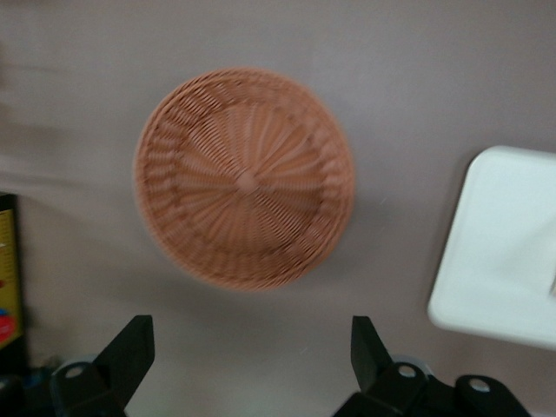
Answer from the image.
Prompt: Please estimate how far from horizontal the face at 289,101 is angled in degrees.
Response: 58

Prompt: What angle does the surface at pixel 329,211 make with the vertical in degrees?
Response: 39

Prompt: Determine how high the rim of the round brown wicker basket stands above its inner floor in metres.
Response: 0.047

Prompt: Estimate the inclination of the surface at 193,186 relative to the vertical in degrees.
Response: 86

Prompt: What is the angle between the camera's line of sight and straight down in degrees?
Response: 14

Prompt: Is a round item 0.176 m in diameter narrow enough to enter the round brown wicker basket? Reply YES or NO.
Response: YES

